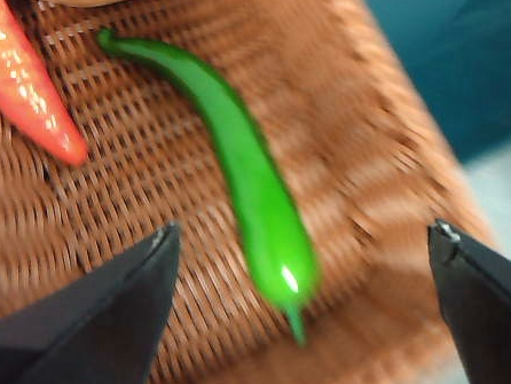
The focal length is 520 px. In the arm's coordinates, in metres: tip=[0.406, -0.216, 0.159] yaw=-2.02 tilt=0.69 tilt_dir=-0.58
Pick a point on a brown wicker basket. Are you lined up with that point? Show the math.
Brown wicker basket: pixel (367, 146)
Spot straight below the gripper: (284, 266)
Error right in the image ≈ 0.039 m
Error up in the image ≈ 0.057 m
Image right, in the arm's axes = (cos(yaw), sin(yaw)) = (cos(-2.02), sin(-2.02)) = (-0.434, -0.901)
Image up, in the arm's axes = (-sin(yaw), cos(yaw)) = (0.901, -0.434)
Move = error right × image right + error up × image up = 0.039 × (-0.434, -0.901) + 0.057 × (0.901, -0.434) = (0.034, -0.060) m
Target = tip + move = (0.406, -0.216) + (0.034, -0.060) = (0.440, -0.276) m
Distance to move = √(0.034² + (-0.060)²) = 0.069 m
Lined up (within 0.02 m)? 0.069 ≥ 0.02, so no
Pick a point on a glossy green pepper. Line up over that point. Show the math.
Glossy green pepper: pixel (246, 161)
Spot straight below the gripper: (284, 266)
Error right in the image ≈ -0.017 m
Error up in the image ≈ 0.046 m
Image right, in the arm's axes = (cos(yaw), sin(yaw)) = (cos(-2.02), sin(-2.02)) = (-0.434, -0.901)
Image up, in the arm's axes = (-sin(yaw), cos(yaw)) = (0.901, -0.434)
Move = error right × image right + error up × image up = -0.017 × (-0.434, -0.901) + 0.046 × (0.901, -0.434) = (0.049, -0.005) m
Target = tip + move = (0.406, -0.216) + (0.049, -0.005) = (0.455, -0.221) m
Distance to move = √(0.049² + (-0.005)²) = 0.049 m
Lined up before the move (within 0.02 m)? 0.049 ≥ 0.02, so no
